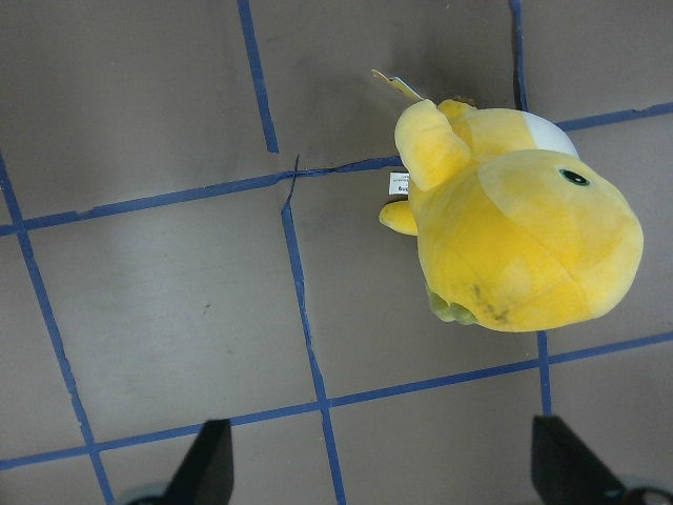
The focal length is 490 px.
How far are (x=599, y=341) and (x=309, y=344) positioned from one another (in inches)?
11.96

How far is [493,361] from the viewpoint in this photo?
50.8cm

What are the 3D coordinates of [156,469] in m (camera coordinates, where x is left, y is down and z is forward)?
(0.191, 0.227, 0.512)

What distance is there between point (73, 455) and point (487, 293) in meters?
0.463

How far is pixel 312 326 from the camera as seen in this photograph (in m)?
0.488

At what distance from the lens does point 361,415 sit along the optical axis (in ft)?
1.682

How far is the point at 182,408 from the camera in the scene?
49.8 cm

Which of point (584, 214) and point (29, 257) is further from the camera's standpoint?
point (29, 257)

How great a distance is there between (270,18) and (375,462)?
45.2cm

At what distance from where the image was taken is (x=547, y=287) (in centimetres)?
26.0

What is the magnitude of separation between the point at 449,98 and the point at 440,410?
1.039 feet

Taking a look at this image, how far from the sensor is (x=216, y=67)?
1.409ft

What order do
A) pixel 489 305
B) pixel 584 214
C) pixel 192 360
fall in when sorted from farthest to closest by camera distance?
pixel 192 360, pixel 489 305, pixel 584 214

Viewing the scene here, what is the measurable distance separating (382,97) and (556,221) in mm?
239

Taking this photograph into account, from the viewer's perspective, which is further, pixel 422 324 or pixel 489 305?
pixel 422 324

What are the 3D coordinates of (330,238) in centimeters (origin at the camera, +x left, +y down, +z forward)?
(0.7, -1.5, 47.0)

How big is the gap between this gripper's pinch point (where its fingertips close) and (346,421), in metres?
0.372

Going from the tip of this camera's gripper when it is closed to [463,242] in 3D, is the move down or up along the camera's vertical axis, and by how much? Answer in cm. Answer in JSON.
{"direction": "up", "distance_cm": 6.4}

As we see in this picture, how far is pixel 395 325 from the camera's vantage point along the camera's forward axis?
0.493 m

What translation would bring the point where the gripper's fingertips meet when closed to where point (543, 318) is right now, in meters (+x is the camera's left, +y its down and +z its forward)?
(-0.102, -0.022, 0.111)

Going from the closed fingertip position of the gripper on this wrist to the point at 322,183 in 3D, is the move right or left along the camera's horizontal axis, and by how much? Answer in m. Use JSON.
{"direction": "left", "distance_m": 0.027}

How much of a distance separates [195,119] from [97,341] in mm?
236

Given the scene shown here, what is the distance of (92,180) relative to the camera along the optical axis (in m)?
0.444

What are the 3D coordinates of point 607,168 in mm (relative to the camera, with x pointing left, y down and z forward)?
(-262, -83, 473)

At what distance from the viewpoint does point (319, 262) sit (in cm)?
47.4

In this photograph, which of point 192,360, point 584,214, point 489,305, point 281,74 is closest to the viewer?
point 584,214

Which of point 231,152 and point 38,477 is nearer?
point 231,152
